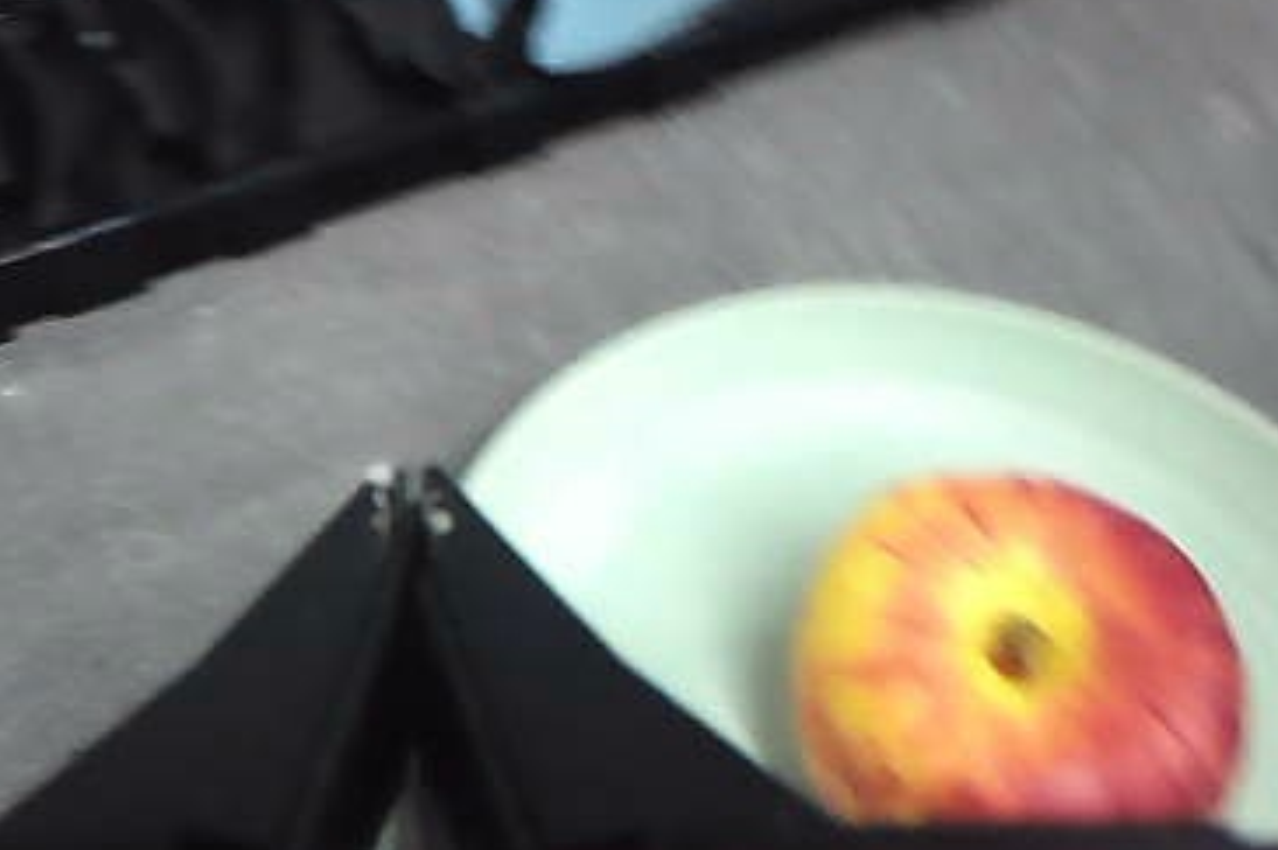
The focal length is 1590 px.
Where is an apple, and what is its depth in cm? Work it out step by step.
Pixel: (1017, 652)
Edges: (796, 647), (1237, 647)
Apparent span = 1237 - 796 = 441 px
Real span ~ 7.1 cm
Distance from the camera = focal length * real span / apparent span = 1590 * 7.1 / 441 = 25.6 cm
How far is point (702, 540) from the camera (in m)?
0.343
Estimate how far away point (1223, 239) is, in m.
0.407
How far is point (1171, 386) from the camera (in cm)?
35.2
